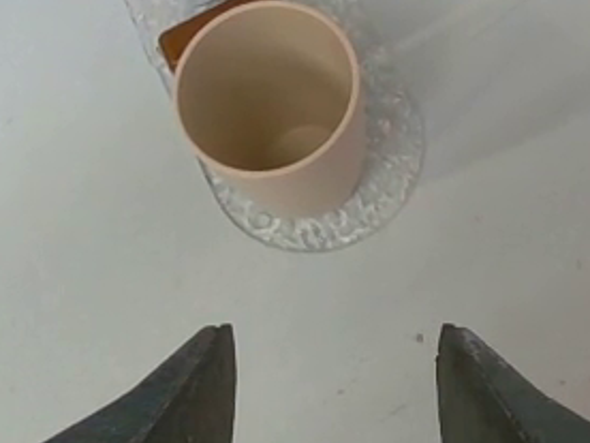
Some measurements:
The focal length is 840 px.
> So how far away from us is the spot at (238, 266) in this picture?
roughly 44 cm
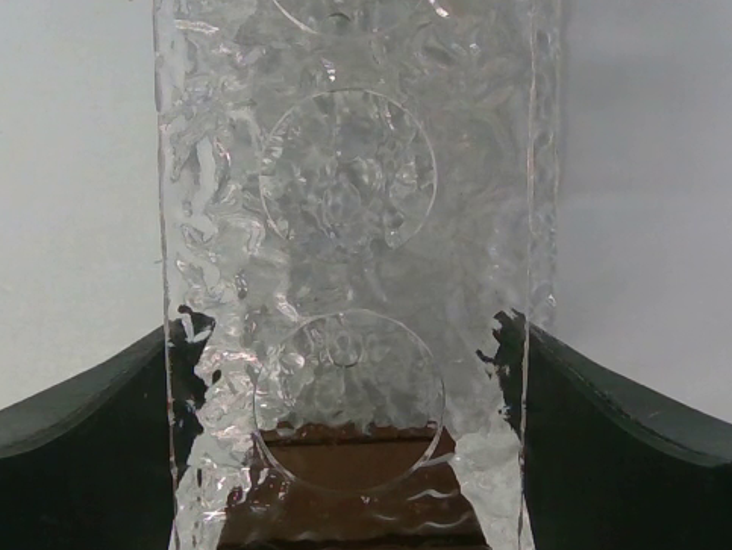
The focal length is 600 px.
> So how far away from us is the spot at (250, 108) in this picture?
roughly 11 cm
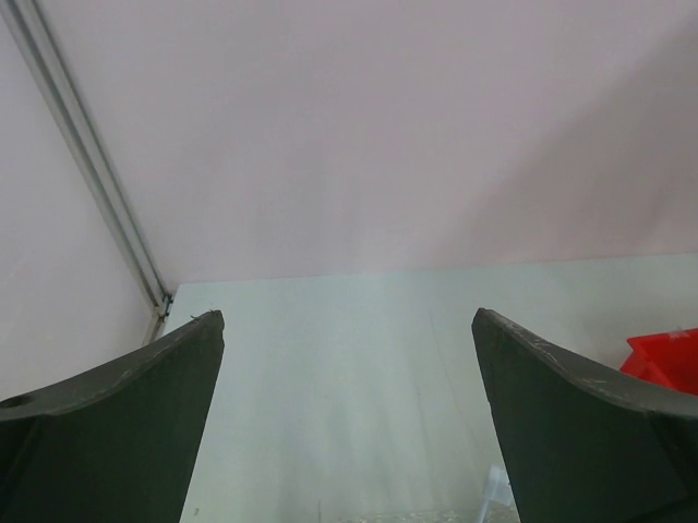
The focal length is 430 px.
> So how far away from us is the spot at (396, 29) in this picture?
roughly 50 cm
